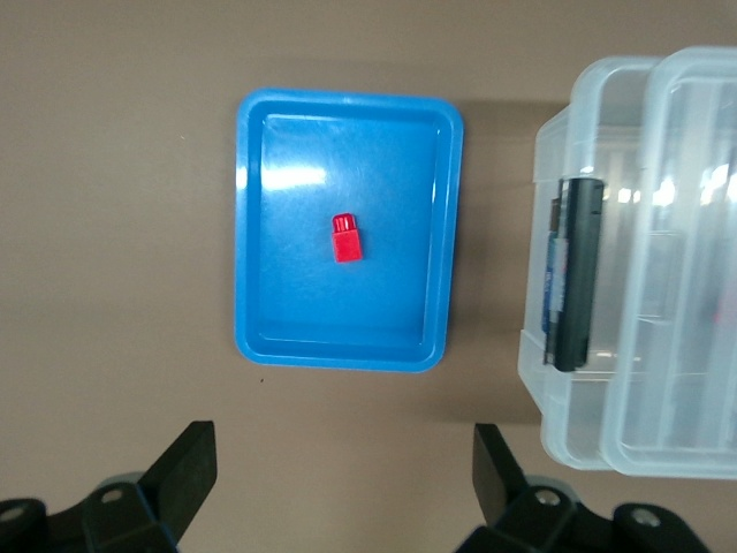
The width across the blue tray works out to 26.9 cm.
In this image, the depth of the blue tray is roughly 55.7 cm.
